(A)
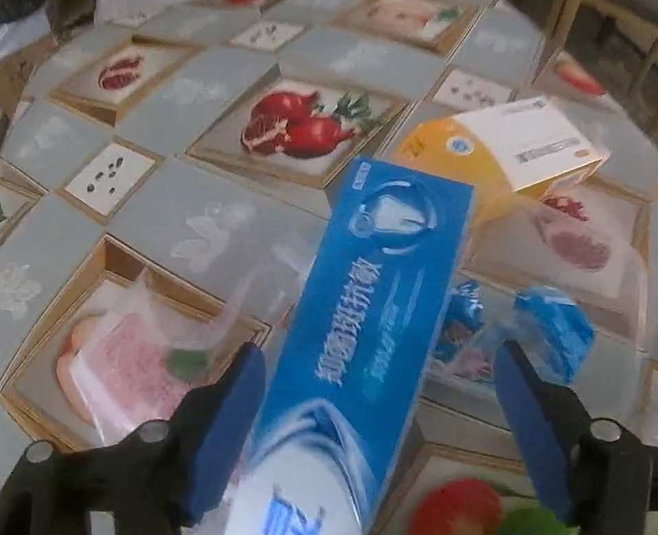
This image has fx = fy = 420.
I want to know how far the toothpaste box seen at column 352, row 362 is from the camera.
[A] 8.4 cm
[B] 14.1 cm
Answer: [B] 14.1 cm
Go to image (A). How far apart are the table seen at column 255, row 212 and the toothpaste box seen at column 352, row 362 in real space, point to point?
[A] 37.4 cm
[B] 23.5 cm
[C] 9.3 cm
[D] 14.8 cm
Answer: [D] 14.8 cm
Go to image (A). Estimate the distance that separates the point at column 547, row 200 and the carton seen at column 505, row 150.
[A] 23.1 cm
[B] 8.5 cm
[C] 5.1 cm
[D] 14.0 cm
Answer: [C] 5.1 cm
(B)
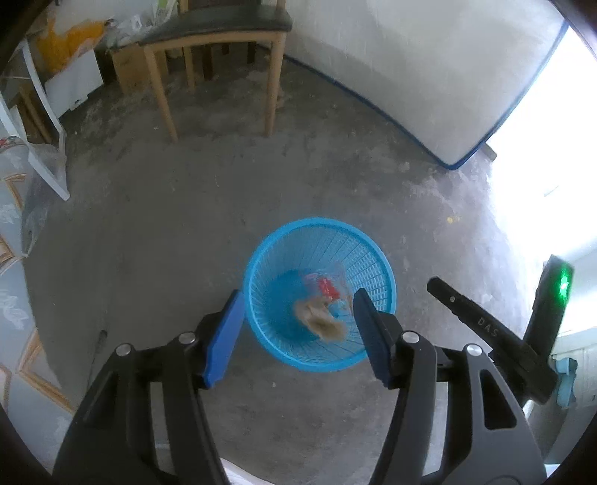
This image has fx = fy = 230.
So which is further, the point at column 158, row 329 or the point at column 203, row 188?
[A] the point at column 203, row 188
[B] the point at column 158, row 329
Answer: [A] the point at column 203, row 188
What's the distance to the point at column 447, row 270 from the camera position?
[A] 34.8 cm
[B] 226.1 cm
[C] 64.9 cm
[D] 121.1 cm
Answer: [C] 64.9 cm
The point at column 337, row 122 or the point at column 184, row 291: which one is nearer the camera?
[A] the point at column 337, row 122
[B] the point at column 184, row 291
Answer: [B] the point at column 184, row 291
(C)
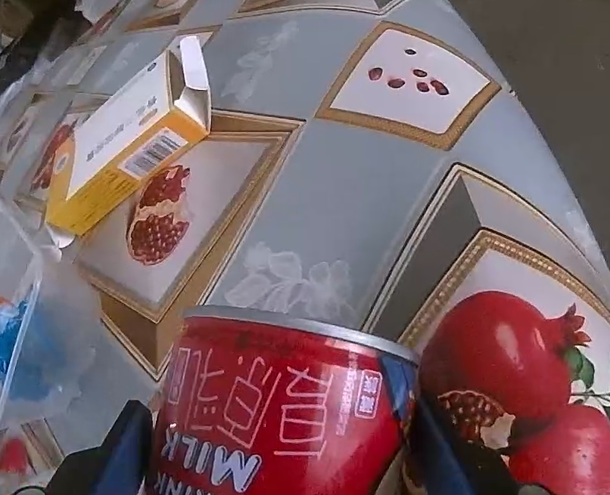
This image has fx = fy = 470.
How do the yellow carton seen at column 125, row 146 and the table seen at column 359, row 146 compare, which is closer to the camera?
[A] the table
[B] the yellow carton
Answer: [A] the table
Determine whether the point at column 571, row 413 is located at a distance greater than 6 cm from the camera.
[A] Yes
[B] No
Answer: [A] Yes
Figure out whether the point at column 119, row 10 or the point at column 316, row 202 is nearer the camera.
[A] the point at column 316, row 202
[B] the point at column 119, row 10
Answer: [A] the point at column 316, row 202
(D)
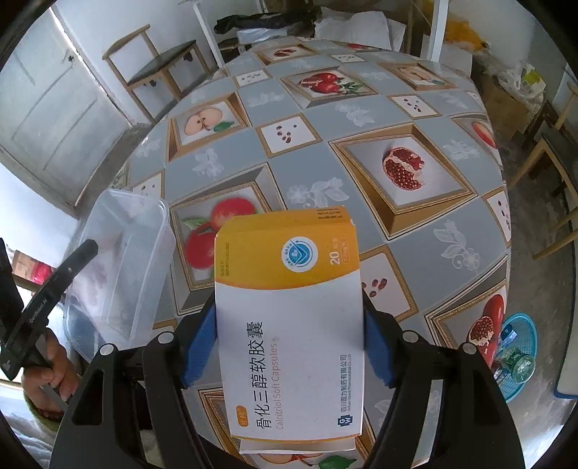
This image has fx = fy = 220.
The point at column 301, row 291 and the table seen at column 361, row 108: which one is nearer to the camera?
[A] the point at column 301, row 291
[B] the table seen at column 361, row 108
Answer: [A] the point at column 301, row 291
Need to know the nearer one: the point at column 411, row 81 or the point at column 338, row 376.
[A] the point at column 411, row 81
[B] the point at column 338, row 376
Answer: [B] the point at column 338, row 376
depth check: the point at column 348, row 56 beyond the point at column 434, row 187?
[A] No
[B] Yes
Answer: [B] Yes
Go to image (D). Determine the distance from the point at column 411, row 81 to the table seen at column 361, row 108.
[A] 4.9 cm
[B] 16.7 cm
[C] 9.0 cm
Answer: [B] 16.7 cm
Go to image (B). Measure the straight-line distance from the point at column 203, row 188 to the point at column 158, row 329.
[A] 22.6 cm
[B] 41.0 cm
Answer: [B] 41.0 cm
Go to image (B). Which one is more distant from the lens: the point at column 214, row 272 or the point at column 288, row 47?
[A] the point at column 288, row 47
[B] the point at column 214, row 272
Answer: [A] the point at column 288, row 47
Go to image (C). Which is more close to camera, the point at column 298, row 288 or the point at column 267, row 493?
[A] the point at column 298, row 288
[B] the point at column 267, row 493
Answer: [B] the point at column 267, row 493
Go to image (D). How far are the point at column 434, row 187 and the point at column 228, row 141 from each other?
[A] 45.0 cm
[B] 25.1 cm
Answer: [B] 25.1 cm
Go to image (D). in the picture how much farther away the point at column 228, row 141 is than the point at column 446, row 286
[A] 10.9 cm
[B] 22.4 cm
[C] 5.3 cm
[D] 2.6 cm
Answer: [A] 10.9 cm
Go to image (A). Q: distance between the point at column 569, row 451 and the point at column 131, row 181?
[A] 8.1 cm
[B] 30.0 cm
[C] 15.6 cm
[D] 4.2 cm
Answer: [B] 30.0 cm
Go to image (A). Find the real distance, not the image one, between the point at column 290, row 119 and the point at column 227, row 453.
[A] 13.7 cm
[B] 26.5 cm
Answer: [B] 26.5 cm
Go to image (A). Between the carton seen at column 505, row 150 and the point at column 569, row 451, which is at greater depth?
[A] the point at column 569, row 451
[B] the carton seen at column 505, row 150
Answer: [B] the carton seen at column 505, row 150
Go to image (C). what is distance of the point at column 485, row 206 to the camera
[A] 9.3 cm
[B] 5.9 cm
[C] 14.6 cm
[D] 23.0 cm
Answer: [C] 14.6 cm
